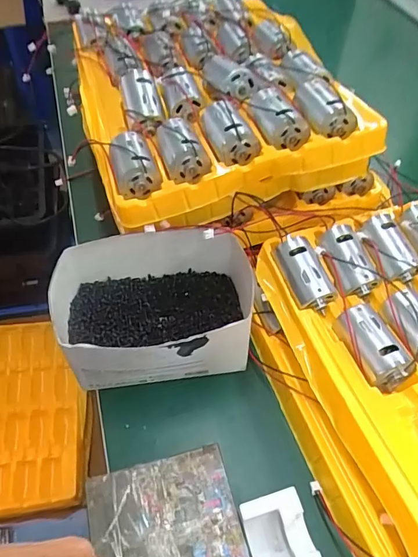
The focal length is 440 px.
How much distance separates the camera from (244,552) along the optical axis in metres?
0.289

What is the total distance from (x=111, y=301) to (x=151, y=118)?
167 mm

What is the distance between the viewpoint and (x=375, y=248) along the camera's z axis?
373mm

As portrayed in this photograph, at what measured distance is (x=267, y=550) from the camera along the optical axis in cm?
28.9

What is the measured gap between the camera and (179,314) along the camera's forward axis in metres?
0.401

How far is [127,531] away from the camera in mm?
298

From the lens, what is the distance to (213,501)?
0.307m

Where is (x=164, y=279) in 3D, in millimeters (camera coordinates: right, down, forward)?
(-42, 1, 410)

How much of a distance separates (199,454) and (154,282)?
0.517ft

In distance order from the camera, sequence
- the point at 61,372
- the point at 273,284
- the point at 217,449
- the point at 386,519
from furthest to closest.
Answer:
the point at 61,372 > the point at 273,284 > the point at 217,449 > the point at 386,519

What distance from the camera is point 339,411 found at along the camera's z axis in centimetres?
31.1

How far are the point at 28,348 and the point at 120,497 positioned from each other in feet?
2.160

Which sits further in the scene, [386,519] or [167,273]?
[167,273]

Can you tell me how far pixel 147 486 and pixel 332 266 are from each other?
0.726 ft

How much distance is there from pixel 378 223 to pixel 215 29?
1.015ft

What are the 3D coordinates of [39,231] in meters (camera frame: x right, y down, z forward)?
(-0.297, -0.083, 0.779)

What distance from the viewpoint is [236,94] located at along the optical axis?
1.321 ft

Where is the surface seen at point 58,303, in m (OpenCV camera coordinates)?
(-0.116, 0.019, 0.343)

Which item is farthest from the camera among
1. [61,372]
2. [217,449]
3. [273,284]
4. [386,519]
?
[61,372]

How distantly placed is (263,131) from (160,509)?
29.9cm

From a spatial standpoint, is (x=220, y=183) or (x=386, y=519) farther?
(x=220, y=183)

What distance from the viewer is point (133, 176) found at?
0.348 meters

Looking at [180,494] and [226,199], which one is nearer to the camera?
[180,494]
